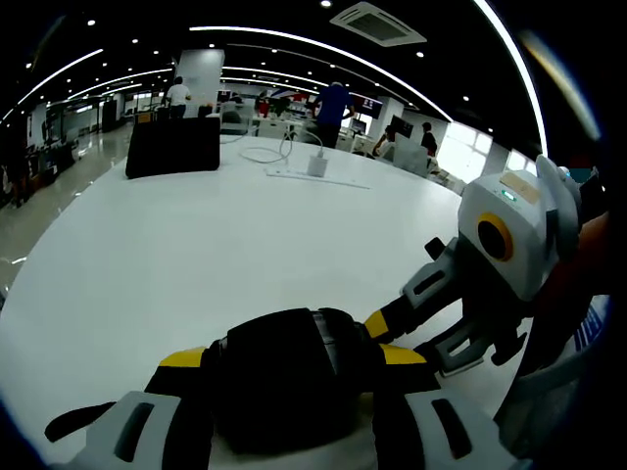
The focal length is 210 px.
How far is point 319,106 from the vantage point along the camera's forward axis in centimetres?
281.4

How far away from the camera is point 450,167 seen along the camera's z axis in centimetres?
455.2

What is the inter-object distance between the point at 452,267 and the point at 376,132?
677.6 cm

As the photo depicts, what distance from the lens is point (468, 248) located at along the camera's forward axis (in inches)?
4.41

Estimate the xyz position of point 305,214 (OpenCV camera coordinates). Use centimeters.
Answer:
(0.4, -5.3, 33.7)

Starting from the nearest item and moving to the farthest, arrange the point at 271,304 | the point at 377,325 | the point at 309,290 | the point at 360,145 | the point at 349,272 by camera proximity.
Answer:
the point at 377,325, the point at 271,304, the point at 309,290, the point at 349,272, the point at 360,145

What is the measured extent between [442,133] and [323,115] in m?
4.56

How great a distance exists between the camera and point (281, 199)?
36.9 cm

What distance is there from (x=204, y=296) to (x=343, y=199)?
35.3cm

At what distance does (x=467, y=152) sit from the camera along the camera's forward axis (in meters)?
3.93

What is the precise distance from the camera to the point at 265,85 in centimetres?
512.9

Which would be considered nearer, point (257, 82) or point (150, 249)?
point (150, 249)

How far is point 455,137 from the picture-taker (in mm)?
4223

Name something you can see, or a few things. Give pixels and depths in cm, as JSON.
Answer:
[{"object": "case", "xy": [284, 392], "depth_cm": 6.1}]

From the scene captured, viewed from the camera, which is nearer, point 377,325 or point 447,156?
point 377,325

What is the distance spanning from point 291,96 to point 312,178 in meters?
6.50

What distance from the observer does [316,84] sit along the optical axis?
16.696 feet

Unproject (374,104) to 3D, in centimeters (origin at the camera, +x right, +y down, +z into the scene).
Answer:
(143.0, -283.4, 323.9)
